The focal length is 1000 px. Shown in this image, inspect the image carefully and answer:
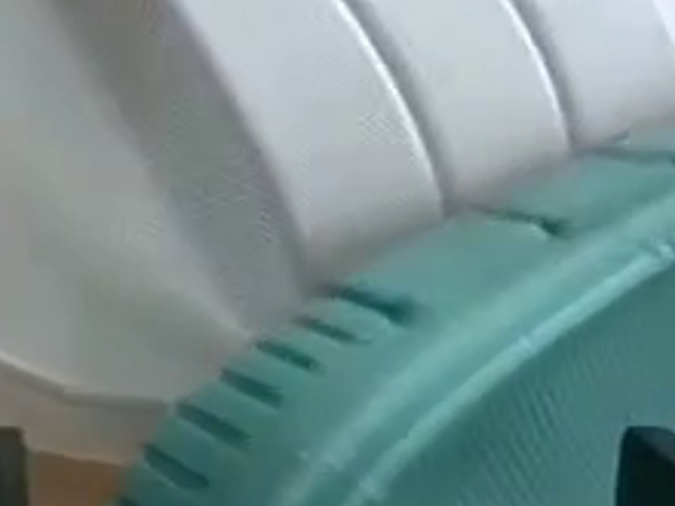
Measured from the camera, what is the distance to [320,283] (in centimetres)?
13.3

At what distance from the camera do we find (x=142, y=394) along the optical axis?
0.13m

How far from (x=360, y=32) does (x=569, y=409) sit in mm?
59

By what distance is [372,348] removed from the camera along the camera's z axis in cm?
9.7

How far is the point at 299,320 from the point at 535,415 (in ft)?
0.13

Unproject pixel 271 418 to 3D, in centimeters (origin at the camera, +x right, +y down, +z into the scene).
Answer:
(-0.6, 1.5, 9.1)

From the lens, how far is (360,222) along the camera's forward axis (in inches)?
5.32

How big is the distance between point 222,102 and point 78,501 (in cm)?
9.3

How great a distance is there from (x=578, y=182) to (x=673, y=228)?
1.7cm

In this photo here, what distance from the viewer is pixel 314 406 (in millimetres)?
91

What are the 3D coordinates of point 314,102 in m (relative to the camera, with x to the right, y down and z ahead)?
(-0.003, -0.020, 0.136)

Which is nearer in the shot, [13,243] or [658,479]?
[658,479]

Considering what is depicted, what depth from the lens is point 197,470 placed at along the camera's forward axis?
0.296ft

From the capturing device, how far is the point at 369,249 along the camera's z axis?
0.14m

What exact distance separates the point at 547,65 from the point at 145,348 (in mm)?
72

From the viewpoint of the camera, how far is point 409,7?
0.15m

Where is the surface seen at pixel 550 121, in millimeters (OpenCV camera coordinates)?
(31, -19, 149)

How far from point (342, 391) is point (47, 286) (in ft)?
0.19

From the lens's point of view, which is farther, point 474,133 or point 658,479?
point 474,133

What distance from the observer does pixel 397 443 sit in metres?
0.09

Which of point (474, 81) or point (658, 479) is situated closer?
point (658, 479)
